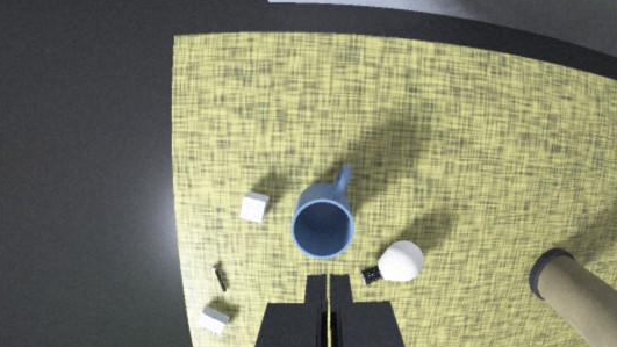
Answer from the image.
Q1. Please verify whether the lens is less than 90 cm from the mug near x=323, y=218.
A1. Yes.

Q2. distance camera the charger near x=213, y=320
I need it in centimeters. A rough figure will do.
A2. Approximately 47 cm.

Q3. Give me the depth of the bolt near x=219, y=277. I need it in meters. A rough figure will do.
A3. Approximately 0.47 m.

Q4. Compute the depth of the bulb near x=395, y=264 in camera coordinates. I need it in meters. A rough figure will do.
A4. Approximately 0.42 m.

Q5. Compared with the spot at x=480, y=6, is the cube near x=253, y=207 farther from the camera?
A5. No.

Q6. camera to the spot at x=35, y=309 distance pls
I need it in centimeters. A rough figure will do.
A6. Approximately 152 cm.

